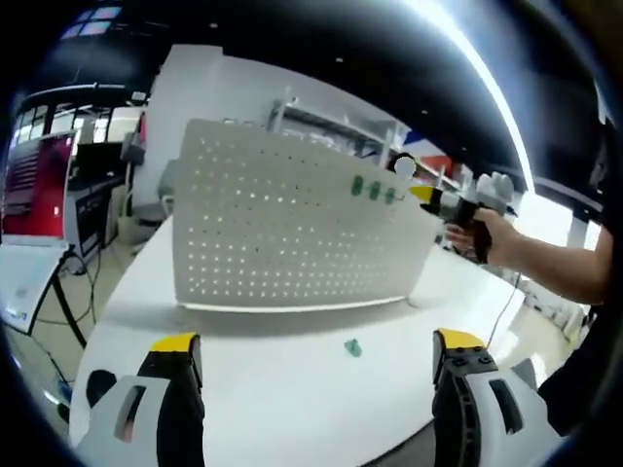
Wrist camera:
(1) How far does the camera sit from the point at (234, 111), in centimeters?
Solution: Estimated at 218.3 cm.
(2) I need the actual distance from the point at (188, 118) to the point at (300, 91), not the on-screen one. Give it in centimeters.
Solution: Estimated: 156.6 cm.
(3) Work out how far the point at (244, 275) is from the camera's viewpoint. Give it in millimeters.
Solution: Around 397 mm.
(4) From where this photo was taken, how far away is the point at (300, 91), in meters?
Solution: Depth: 2.403 m.
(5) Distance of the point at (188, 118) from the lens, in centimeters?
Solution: Estimated at 189.0 cm.
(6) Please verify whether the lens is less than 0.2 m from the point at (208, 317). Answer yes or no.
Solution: No.
